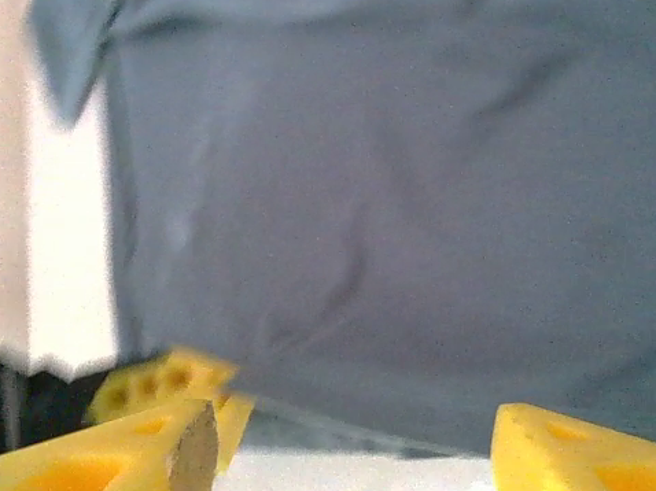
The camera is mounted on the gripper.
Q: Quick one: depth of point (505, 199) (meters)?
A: 0.217 meters
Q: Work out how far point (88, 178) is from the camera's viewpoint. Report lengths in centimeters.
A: 55.4 centimeters
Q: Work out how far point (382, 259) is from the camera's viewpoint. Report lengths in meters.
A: 0.265 meters
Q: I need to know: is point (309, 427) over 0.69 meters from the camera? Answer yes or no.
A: no
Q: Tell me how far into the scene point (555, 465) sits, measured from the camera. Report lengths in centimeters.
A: 6.9 centimeters
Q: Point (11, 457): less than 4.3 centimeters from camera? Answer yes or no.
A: no
